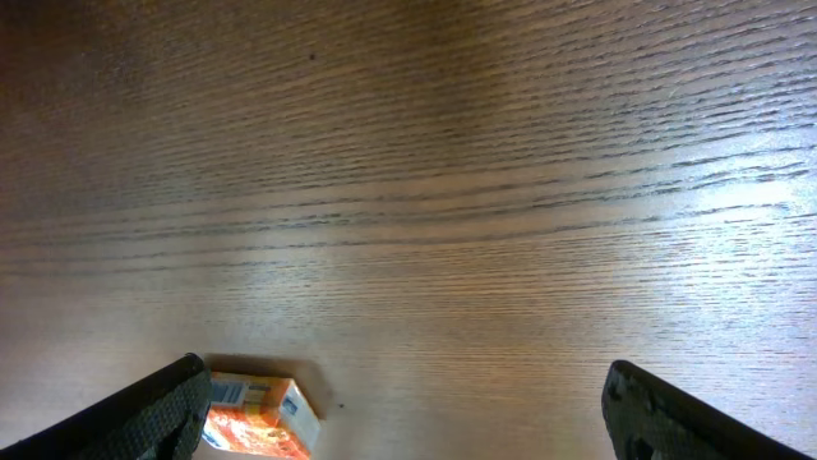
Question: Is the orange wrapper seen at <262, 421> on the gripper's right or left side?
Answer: left

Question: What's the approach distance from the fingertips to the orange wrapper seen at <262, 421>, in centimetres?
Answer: 9.1 cm

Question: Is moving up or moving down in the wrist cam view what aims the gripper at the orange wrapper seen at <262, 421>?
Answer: down

